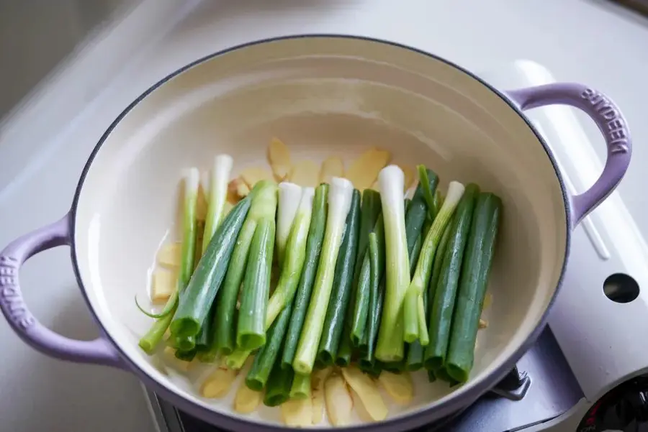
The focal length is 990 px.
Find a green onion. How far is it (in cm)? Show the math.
Position in the image: (324, 274)
Edges: (302, 373), (345, 179)
Span in pixels = √((345 - 302)² + (373 - 179)²) = 199 px
Physical span ≈ 9.4 cm
Distance = focal length × physical span / span in pixels = 990 × 9.4 / 199 = 46.8 cm
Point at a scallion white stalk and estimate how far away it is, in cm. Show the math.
Position in the image: (393, 264)
Edges: (392, 361), (394, 165)
Span in pixels = √((394 - 392)² + (361 - 165)²) = 196 px
Physical span ≈ 9.2 cm
Distance = focal length × physical span / span in pixels = 990 × 9.2 / 196 = 46.5 cm
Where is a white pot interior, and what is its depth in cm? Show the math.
Position in the image: (320, 127)
Edges: (86, 177), (554, 170)
Span in pixels = √((554 - 86)² + (177 - 170)²) = 468 px
Physical span ≈ 24.0 cm
Distance = focal length × physical span / span in pixels = 990 × 24.0 / 468 = 50.8 cm
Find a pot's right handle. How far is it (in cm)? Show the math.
Position in the image: (604, 124)
Edges: (558, 83), (615, 186)
Span in pixels = √((615 - 558)² + (186 - 83)²) = 118 px
Physical span ≈ 5.4 cm
Distance = focal length × physical span / span in pixels = 990 × 5.4 / 118 = 45.3 cm
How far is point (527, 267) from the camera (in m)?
0.467
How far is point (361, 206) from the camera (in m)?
0.500
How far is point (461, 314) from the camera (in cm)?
44.8
